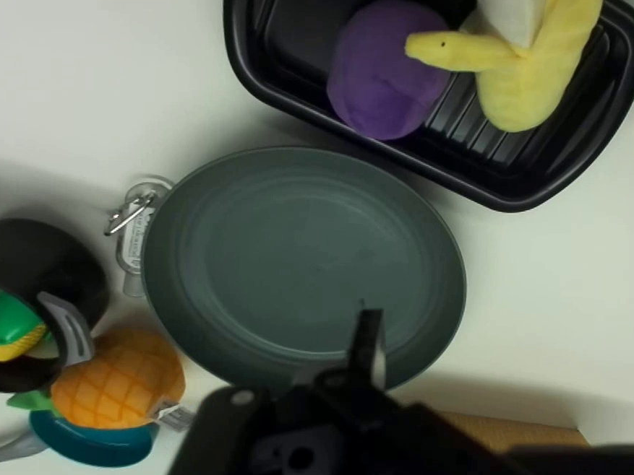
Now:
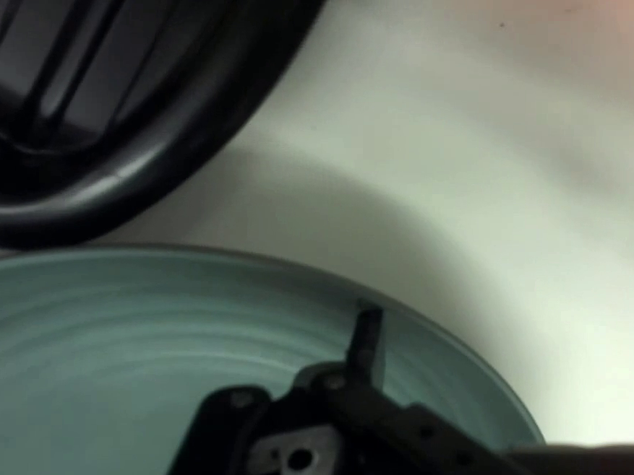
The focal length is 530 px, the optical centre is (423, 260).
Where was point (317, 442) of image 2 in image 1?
on the gripper
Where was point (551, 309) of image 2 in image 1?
out of view
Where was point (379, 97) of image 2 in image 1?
[622, 149]
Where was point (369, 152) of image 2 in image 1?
[616, 168]
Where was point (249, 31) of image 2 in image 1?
[593, 149]
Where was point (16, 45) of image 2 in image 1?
[506, 149]
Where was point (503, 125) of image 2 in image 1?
out of view
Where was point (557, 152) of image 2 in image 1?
out of view
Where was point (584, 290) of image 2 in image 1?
out of view
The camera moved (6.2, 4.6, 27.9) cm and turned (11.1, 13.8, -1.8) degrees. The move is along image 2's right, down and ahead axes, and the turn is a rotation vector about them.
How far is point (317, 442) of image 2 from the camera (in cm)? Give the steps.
Same point in image 1: it moves with the camera, so can't triangulate
Depth by eye ≈ 11.4 cm
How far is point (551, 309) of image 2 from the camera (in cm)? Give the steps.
Same point in image 1: out of view, so can't triangulate
Depth by eye ≈ 19.1 cm
